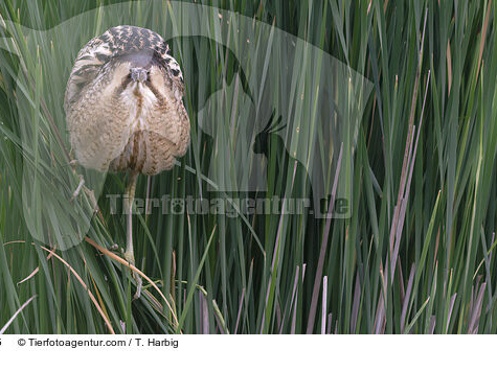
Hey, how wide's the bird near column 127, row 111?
0.171 m.
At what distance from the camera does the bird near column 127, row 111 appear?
0.977 m.
